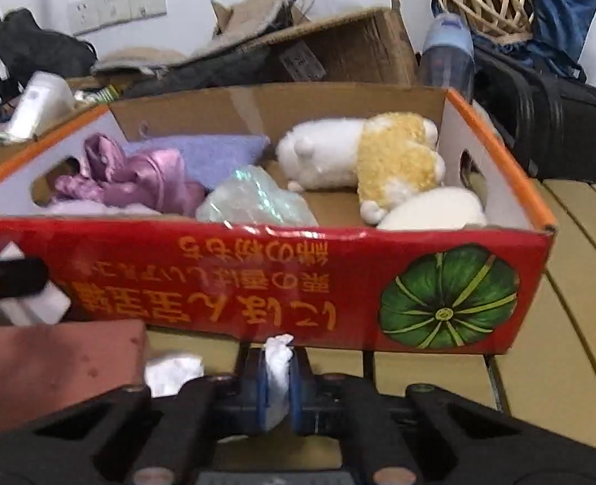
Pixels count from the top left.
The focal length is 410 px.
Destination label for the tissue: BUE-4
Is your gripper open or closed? Closed on a piece of white material.
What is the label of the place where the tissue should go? BUE-4
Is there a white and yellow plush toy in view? Yes, there is a white and yellow plush toy.
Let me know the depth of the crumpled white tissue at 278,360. About 13.0 centimetres
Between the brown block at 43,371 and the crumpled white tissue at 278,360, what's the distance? About 9.7 centimetres
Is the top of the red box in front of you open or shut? It's open.
